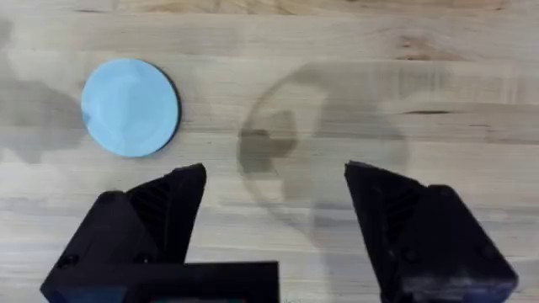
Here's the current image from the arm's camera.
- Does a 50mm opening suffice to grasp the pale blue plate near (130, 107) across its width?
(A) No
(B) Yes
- (A) No
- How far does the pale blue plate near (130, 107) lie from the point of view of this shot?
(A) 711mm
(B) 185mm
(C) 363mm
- (C) 363mm
